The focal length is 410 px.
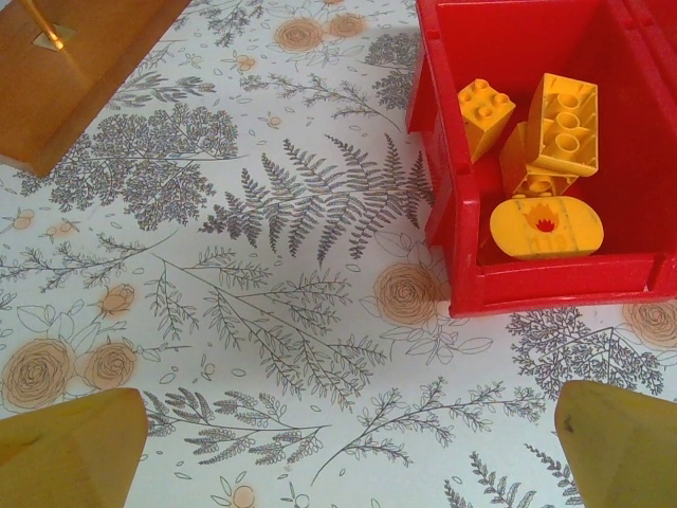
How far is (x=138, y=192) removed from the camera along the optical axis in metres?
0.280

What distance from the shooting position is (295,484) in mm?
207

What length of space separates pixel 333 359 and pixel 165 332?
0.100 m

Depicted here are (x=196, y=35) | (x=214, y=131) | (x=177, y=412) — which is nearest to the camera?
(x=177, y=412)

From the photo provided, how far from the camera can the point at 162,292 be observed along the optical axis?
25.1 cm

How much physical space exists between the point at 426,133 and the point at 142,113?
212 mm

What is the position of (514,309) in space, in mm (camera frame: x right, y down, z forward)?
(90, 29, 214)

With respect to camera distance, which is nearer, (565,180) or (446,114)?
(446,114)

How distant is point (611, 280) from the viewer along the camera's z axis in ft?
0.693

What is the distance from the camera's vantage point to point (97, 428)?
0.079 meters

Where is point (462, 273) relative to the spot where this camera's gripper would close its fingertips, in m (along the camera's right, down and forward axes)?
(0.057, -0.025, 0.107)

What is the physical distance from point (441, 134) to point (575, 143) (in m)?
0.076

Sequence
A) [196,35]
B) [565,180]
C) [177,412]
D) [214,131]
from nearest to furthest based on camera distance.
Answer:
[177,412] → [565,180] → [214,131] → [196,35]

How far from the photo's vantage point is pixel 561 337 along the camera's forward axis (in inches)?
9.32

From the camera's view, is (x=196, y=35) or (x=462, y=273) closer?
(x=462, y=273)

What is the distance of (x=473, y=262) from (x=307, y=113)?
0.178 m

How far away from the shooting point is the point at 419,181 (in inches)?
11.09

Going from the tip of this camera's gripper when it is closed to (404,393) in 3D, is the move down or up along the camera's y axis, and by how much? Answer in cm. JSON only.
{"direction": "down", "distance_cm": 4.1}

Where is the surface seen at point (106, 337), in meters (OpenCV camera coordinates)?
(-0.138, 0.048, 0.239)

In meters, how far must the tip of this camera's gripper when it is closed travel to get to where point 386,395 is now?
0.139

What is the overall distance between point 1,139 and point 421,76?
286 mm

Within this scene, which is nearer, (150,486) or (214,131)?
(150,486)

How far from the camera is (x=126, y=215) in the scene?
0.895 ft

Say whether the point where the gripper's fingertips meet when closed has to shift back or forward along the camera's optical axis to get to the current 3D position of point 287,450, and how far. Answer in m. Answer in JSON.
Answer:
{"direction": "forward", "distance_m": 0.120}

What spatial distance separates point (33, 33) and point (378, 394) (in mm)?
376

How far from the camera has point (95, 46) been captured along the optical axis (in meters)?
0.317

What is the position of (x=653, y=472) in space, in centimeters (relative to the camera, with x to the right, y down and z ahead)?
(5.0, 3.5, 6.5)
